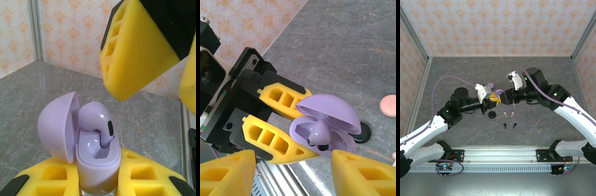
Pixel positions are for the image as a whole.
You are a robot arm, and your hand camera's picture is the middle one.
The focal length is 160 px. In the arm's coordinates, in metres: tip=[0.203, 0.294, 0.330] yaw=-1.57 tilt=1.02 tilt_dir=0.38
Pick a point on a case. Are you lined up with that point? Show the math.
Case: at (332, 106)
Where the gripper would land if lowered straight down: (370, 169)
Error right in the image ~ 0.022 m, after correcting for the viewing angle (in raw pixels, the point is left of the landing spot)
Error up in the image ~ 0.032 m
Image right, in the arm's axes = (cos(yaw), sin(yaw)) = (cos(-1.57), sin(-1.57)) = (0.001, -1.000)
Image up, in the arm's axes = (-sin(yaw), cos(yaw)) = (1.000, 0.001)
Move = error right * image right + error up * image up = 0.022 * (0.001, -1.000) + 0.032 * (1.000, 0.001) = (0.032, -0.022) m
Target = tip + move = (0.203, 0.294) + (0.032, -0.022) = (0.235, 0.272) m
Length of the move = sqrt(0.032**2 + (-0.022)**2) = 0.039 m
Lined up (within 0.02 m)? 0.039 >= 0.02, so no
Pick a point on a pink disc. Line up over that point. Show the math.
Pink disc: at (393, 105)
Where the gripper would land if lowered straight down: (370, 169)
Error right in the image ~ 0.074 m
Error up in the image ~ 0.122 m
Image right, in the arm's axes = (cos(yaw), sin(yaw)) = (cos(-1.57), sin(-1.57)) = (0.001, -1.000)
Image up, in the arm's axes = (-sin(yaw), cos(yaw)) = (1.000, 0.001)
Move = error right * image right + error up * image up = 0.074 * (0.001, -1.000) + 0.122 * (1.000, 0.001) = (0.122, -0.074) m
Target = tip + move = (0.203, 0.294) + (0.122, -0.074) = (0.325, 0.220) m
Length of the move = sqrt(0.122**2 + (-0.074)**2) = 0.143 m
Lined up before the move (within 0.02 m)? 0.143 >= 0.02, so no
